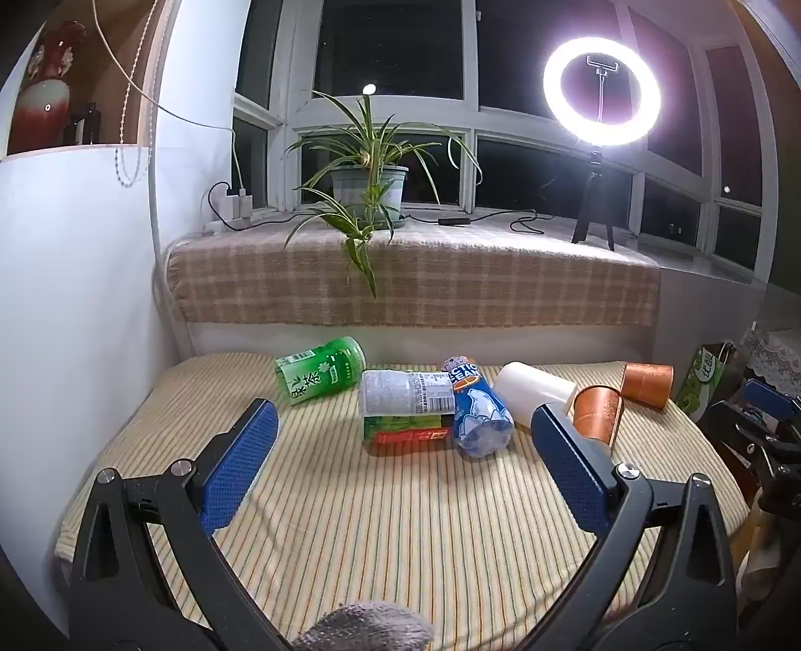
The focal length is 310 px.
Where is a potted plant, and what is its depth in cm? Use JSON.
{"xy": [368, 188], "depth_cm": 38.6}
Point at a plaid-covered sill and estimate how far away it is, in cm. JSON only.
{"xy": [416, 281], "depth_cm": 45.3}
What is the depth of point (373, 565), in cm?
19.4
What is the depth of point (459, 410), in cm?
31.4
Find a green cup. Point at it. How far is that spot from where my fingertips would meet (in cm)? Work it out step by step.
Where the fingertips would meet: at (400, 400), depth ≈ 13.1 cm
Green cup: at (321, 371), depth ≈ 38.7 cm
Ahead = object depth - fingertip depth = 38.7 - 13.1 = 25.6 cm
Right of the fingertips ≈ -10.3 cm
Down from the fingertips ≈ 3.2 cm
Straight-line distance = √(ahead² + right² + down²) = √(25.6² + (-10.3)² + 3.2²) = 27.8 cm
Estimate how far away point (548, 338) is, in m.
0.502
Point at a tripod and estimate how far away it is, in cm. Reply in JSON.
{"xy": [601, 95], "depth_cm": 40.4}
